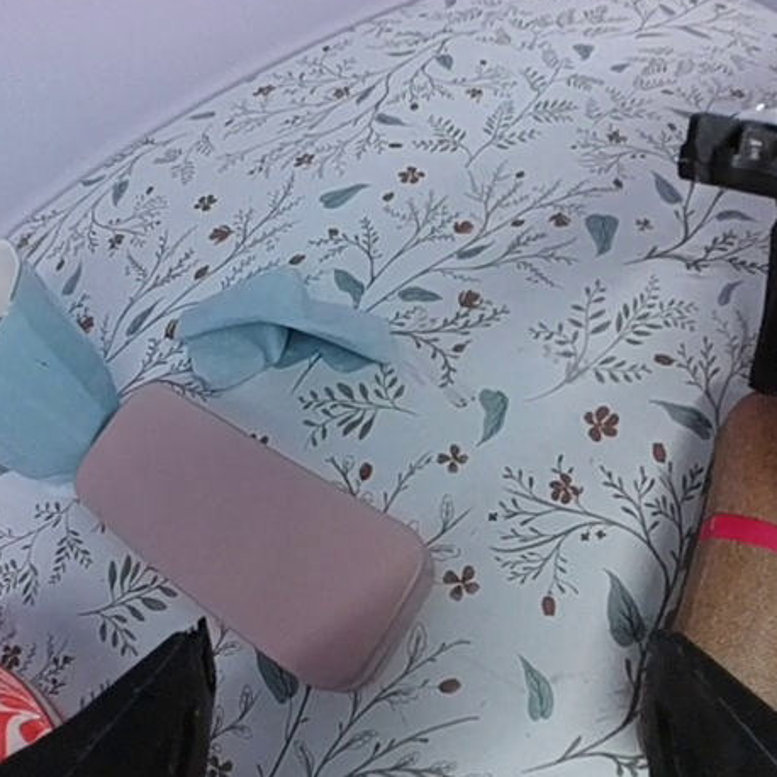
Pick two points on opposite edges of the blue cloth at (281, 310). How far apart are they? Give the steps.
True size: about 4.9 cm
Endpoints: (275, 269), (289, 365)
Size in pixels = sqrt((289 - 275)^2 + (365 - 269)^2) = 97 px
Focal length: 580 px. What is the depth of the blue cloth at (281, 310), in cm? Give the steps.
Depth = focal length * true size / size in pixels = 580 * 4.9 / 97 = 29.3 cm
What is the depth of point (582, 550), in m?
0.222
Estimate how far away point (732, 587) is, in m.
0.169
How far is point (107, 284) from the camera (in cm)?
33.8
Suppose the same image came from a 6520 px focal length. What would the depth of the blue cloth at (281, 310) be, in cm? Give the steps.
Depth = focal length * true size / size in pixels = 6520 * 4.9 / 97 = 329.4 cm
